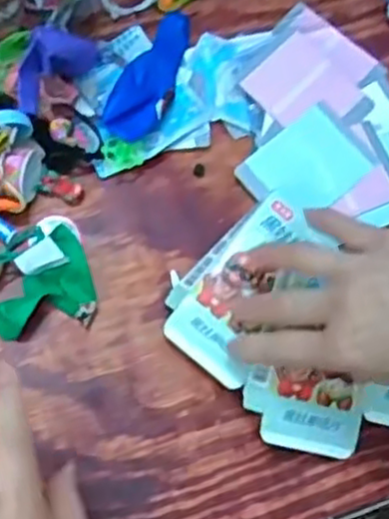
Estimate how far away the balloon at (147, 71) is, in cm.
52.8
